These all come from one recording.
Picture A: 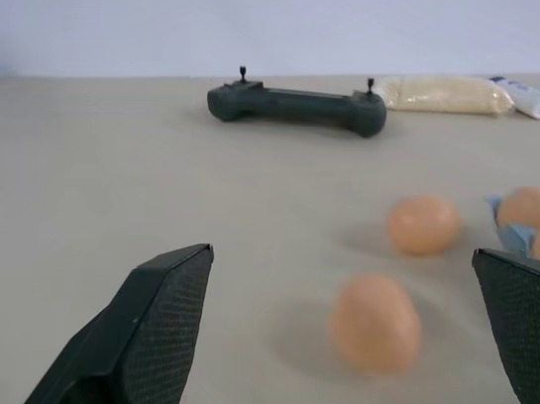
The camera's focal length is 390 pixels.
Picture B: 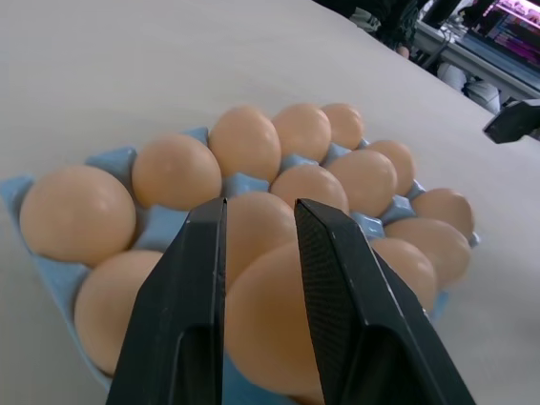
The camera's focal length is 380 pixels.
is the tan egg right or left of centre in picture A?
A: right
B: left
A
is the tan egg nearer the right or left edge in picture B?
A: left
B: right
A
